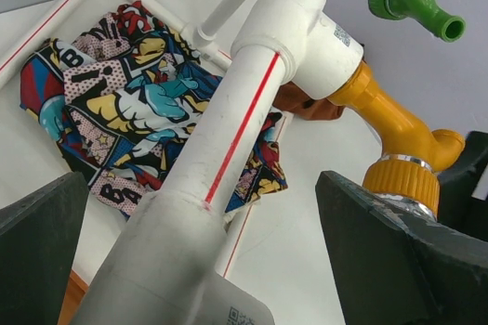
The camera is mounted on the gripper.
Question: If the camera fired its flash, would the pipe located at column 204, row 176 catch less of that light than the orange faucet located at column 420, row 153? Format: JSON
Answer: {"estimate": "no"}

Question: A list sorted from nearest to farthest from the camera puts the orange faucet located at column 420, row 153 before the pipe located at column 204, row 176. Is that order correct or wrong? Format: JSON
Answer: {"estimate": "wrong"}

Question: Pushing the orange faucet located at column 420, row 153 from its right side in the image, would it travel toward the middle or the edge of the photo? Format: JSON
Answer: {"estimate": "the middle"}

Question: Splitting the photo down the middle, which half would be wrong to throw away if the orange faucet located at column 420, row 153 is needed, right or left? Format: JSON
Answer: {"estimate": "right"}

